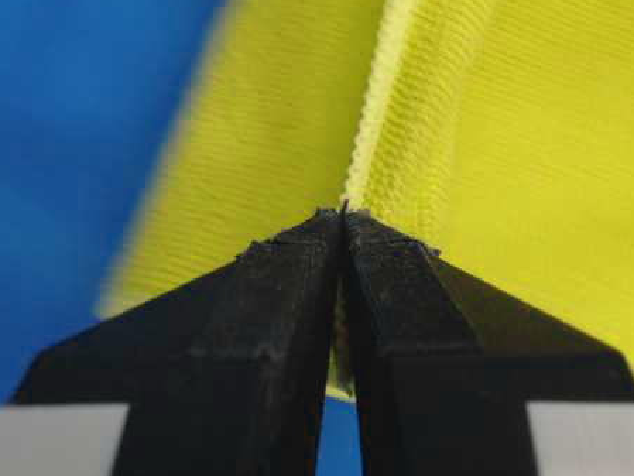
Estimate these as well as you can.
Need depth of the spot at (52, 74) from the camera. Give it in cm.

23.6 cm

The spot at (352, 115) — depth? Give it in cm.

22.5 cm

How far back from the lens is the spot at (540, 204)? Give it in cm.

22.5 cm

